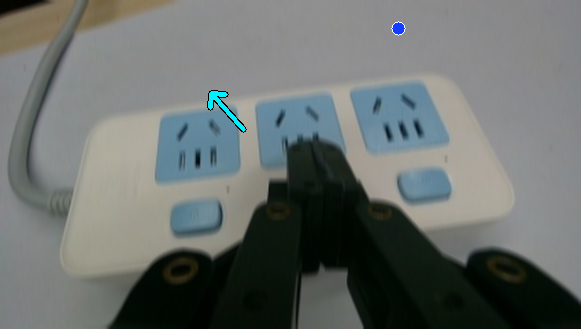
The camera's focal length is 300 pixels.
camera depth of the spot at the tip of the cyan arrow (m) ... 0.177
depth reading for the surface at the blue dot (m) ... 0.196
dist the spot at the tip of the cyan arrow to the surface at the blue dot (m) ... 0.129
